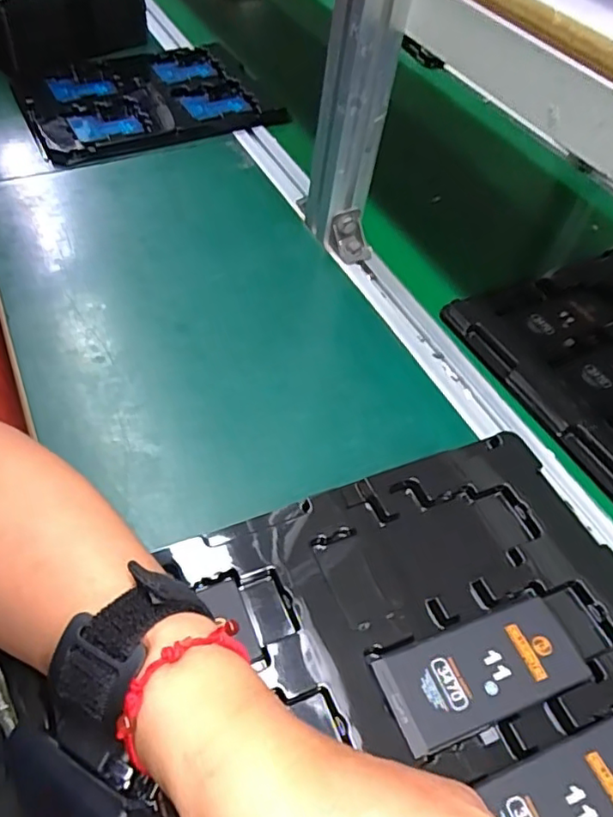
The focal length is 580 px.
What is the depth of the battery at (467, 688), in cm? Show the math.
Endpoints: (392, 712), (565, 631)
Real span ≈ 9.3 cm
Span in the image = √((565 − 392)² + (712 − 631)²) = 191 px
Depth = focal length × real span / span in the image = 580 × 9.3 / 191 = 28.2 cm
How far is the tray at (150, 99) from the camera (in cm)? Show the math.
Endpoints: (28, 125), (252, 79)
Real span ≈ 28.5 cm
Span in the image = √((252 − 28)² + (125 − 79)²) = 229 px
Depth = focal length × real span / span in the image = 580 × 28.5 / 229 = 72.2 cm
